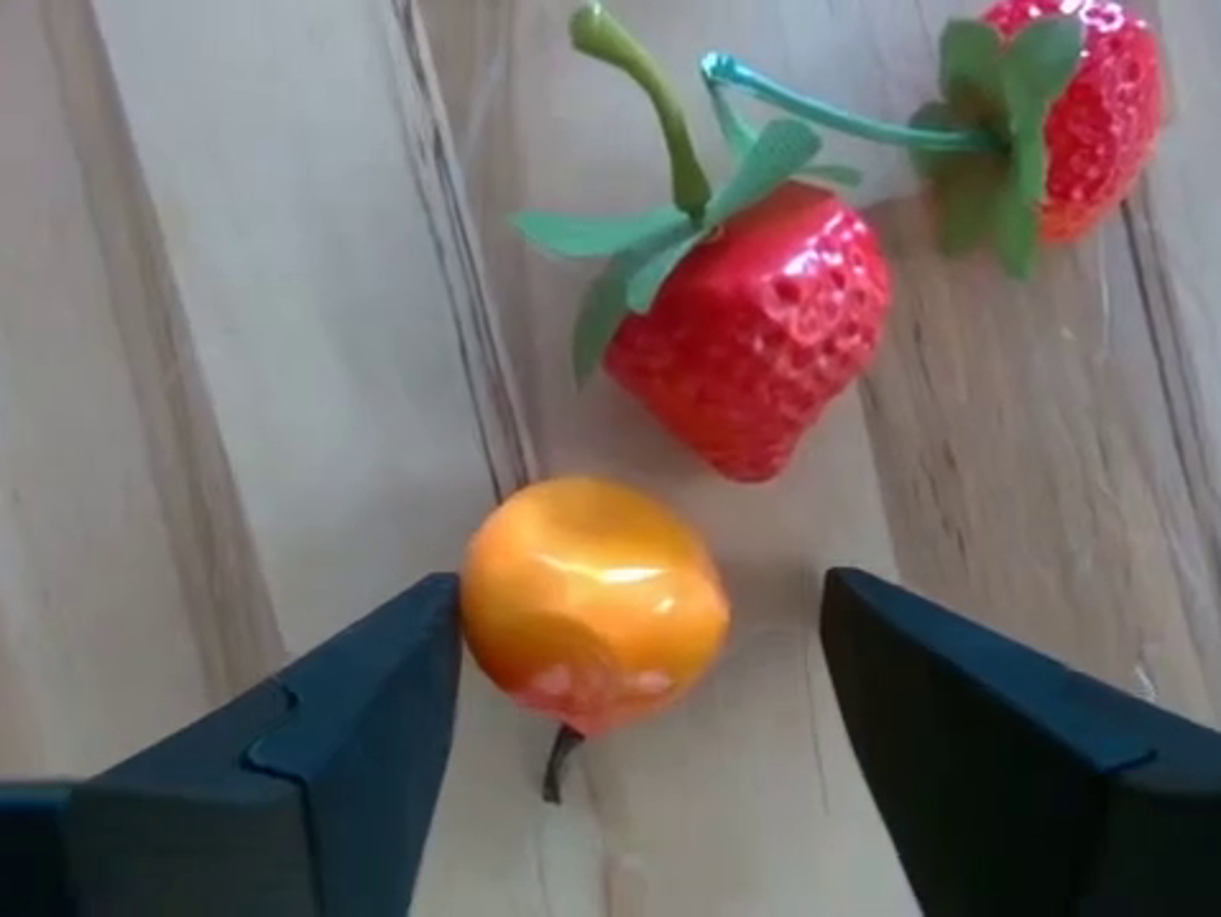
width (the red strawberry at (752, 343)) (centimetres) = 2.9
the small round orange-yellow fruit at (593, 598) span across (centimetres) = 2.9
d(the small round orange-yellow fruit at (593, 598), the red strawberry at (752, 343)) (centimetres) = 3.0
